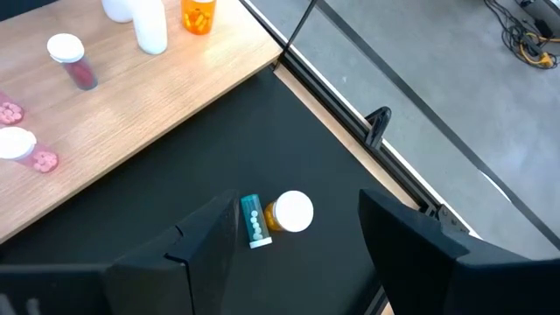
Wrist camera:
If this photo were mirrored horizontally, which would appear on the right, the white-capped pink bottle at pixel (22,151) or the orange bottle at pixel (201,18)? The white-capped pink bottle
To touch the white-capped pink bottle at pixel (22,151), would the camera have to travel farther than the orange bottle at pixel (201,18) is from it? No
If this photo were rotated a quarter turn counterclockwise, would the orange bottle at pixel (201,18) end up above or below the white-capped pink bottle at pixel (22,151)? Above
If the gripper and the white bottle at pixel (143,17) were listed in the camera's left-to-right order, would the white bottle at pixel (143,17) come first? Yes
If I poke the white bottle at pixel (143,17) on its right side, will it slide toward the centre of the photo? No
